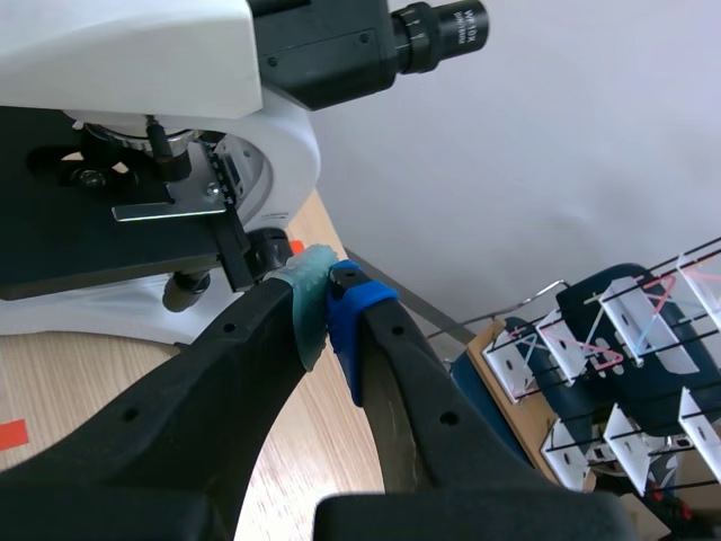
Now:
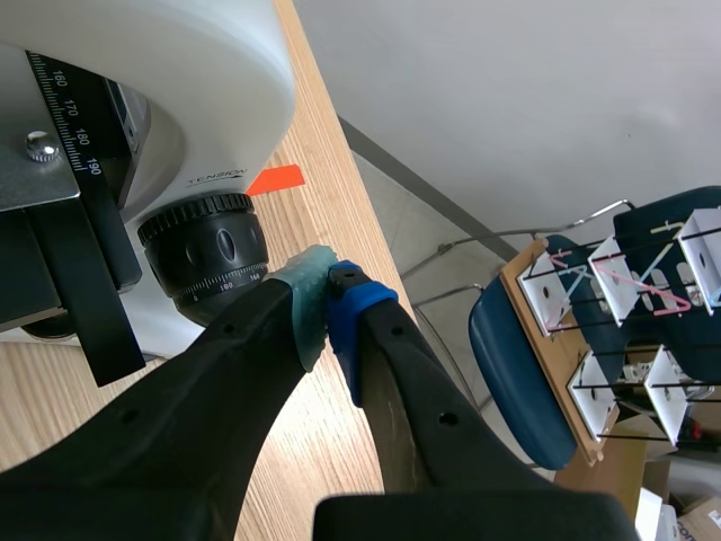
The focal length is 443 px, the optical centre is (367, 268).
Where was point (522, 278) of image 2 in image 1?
[486, 352]
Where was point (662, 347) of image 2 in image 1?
[616, 405]
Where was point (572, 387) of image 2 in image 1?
[545, 450]
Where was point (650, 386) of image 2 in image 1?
[609, 437]
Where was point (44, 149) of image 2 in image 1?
[214, 190]
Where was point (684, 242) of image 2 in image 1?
[605, 304]
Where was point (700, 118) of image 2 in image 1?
[605, 214]
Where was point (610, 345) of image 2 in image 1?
[574, 411]
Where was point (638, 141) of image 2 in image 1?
[564, 235]
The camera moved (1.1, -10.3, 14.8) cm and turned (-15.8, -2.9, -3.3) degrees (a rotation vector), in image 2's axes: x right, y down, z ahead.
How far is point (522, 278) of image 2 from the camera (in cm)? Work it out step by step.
In image 1: (486, 352)
Lens distortion: small
Corrected for the turn = (486, 352) rotated by (15.8, 2.9, 3.3) degrees = (507, 236)
Shift in y = 236 − 278 = -42 px
Pixels from centre = 236 − 268 = -32 px
Depth = (focal length × move down − pixels from centre × move ahead) / shift = (443 × (-10.3) − (-32) × 14.8) / (-42) = (-4562.9 − (-473.6)) / (-42) = -4089.3 / (-42) = 97.4 cm
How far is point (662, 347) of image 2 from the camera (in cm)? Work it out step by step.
In image 1: (616, 405)
Lens distortion: small
Corrected for the turn = (616, 405) rotated by (15.8, 2.9, 3.3) degrees = (628, 295)
Shift in y = 295 − 347 = -52 px
Pixels from centre = 295 − 268 = 27 px
Depth = (focal length × move down − pixels from centre × move ahead) / shift = (443 × (-10.3) − 27 × 14.8) / (-52) = (-4562.9 − 399.6) / (-52) = -4962.5 / (-52) = 95.4 cm
